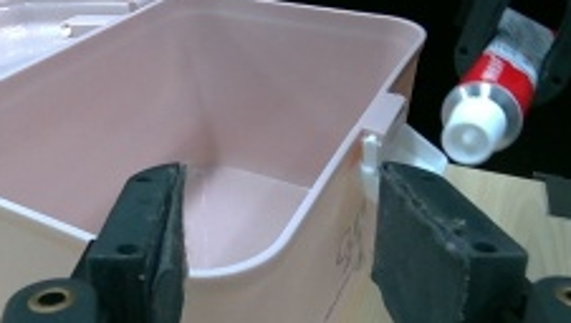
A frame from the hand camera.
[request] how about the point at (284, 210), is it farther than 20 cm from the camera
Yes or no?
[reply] Yes.
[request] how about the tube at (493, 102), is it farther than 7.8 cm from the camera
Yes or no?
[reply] Yes.
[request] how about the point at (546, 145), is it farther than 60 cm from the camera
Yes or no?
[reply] Yes.
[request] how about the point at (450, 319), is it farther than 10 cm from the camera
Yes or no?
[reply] No.
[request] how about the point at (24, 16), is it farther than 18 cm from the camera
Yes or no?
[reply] Yes.
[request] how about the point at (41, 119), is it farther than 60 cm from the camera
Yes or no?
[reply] No.
